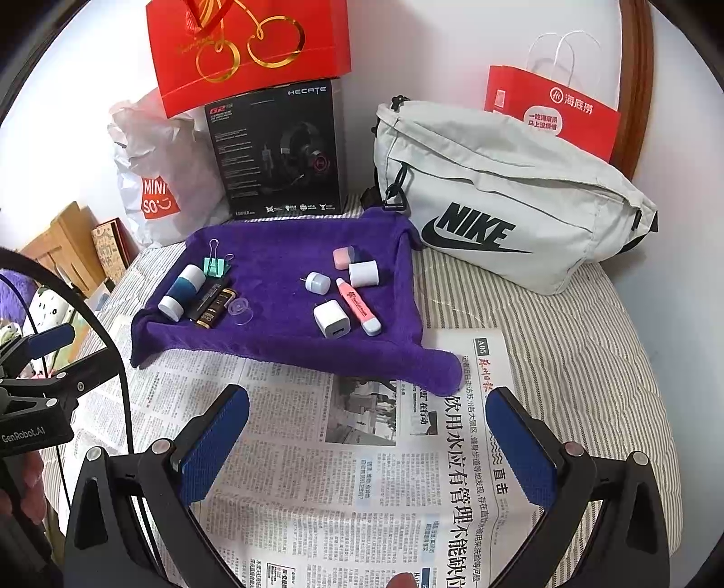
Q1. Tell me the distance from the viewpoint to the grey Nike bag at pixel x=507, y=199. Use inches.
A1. Looks like 10.8 inches.

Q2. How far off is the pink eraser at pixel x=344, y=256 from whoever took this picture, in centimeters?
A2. Estimated at 34.3 centimeters.

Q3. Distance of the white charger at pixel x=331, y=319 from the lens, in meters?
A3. It's about 0.268 meters away.

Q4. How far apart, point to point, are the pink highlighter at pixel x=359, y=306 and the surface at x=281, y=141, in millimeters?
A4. I'd say 285 millimeters.

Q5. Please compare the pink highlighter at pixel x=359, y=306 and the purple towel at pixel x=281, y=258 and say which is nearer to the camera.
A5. Pretty sure it's the pink highlighter.

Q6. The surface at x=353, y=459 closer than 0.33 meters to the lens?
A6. yes

